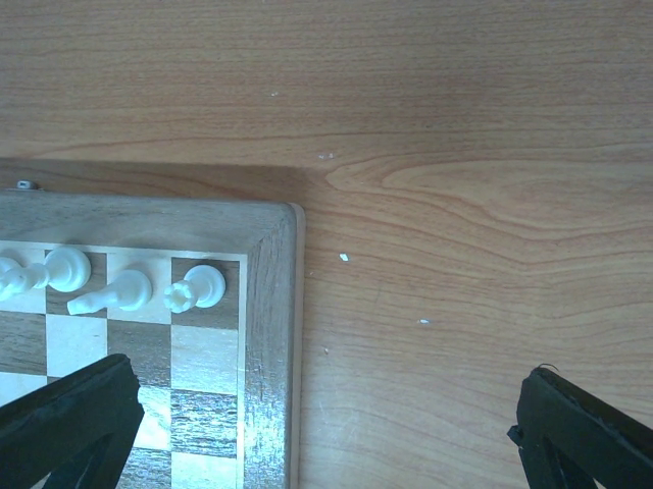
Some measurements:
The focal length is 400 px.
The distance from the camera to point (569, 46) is 16.9 centimetres.
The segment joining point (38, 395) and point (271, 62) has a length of 16.1 centimetres.
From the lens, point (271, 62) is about 18.4 centimetres away.
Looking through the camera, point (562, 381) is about 8.2 centimetres away.
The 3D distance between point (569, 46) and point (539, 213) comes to 7.2 centimetres.
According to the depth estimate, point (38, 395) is 7.0 centimetres from the camera.
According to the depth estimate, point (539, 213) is 17.7 centimetres from the camera.
